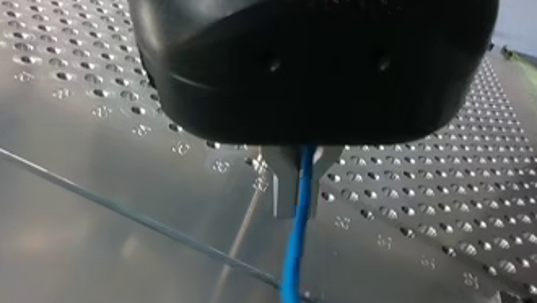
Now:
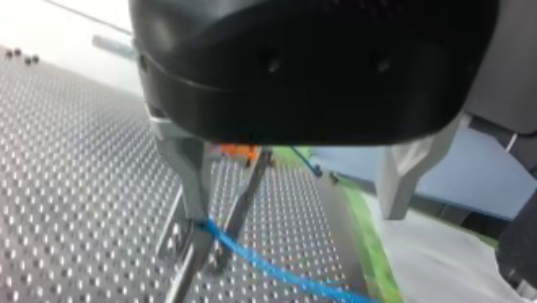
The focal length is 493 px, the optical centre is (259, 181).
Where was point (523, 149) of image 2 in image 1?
out of view
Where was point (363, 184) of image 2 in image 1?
out of view
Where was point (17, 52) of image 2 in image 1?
out of view
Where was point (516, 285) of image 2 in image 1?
out of view
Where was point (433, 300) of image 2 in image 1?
out of view
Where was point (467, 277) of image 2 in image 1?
out of view
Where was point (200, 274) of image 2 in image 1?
hidden
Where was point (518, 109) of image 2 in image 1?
out of view
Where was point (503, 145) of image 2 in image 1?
out of view
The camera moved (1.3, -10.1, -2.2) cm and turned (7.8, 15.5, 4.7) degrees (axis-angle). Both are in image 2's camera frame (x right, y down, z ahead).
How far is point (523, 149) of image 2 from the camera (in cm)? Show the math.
In image 1: out of view, so can't triangulate
Depth by eye ≈ 127.0 cm
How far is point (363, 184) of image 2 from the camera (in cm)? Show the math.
In image 1: out of view, so can't triangulate
Depth by eye ≈ 90.1 cm
